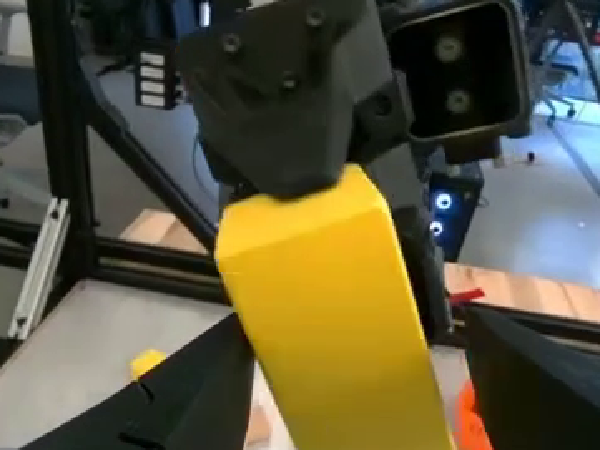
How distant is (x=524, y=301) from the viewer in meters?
0.711

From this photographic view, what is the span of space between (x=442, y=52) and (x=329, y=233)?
0.375 ft

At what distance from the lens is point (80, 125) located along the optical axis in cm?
56.5

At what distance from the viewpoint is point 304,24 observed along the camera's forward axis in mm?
145

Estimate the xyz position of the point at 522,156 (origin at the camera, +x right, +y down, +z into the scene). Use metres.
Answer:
(1.633, -0.498, 3.898)

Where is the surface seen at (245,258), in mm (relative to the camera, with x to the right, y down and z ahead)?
(-9, 6, 92)

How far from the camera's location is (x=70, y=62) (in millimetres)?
531

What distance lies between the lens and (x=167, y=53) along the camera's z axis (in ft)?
5.648

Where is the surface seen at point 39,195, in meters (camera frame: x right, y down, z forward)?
(-1.130, -0.128, 2.383)

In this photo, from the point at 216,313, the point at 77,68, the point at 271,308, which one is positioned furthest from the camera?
the point at 216,313

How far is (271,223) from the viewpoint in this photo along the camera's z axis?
9.8 centimetres

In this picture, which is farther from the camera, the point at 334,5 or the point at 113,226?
the point at 113,226

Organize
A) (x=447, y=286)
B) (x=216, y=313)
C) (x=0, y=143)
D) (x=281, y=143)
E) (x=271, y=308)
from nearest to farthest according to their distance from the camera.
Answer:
(x=271, y=308) < (x=281, y=143) < (x=216, y=313) < (x=447, y=286) < (x=0, y=143)

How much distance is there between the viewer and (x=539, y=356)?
0.080 m

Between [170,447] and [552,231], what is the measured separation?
3.156 meters

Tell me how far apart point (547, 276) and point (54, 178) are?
2359mm

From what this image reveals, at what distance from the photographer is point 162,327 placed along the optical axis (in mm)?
595

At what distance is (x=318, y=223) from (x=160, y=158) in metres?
0.519

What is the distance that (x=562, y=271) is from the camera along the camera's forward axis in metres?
2.508

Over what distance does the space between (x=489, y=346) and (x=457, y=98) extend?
0.113 metres

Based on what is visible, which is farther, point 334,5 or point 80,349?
point 80,349

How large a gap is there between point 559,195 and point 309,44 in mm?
3617

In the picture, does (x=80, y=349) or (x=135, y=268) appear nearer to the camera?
(x=80, y=349)
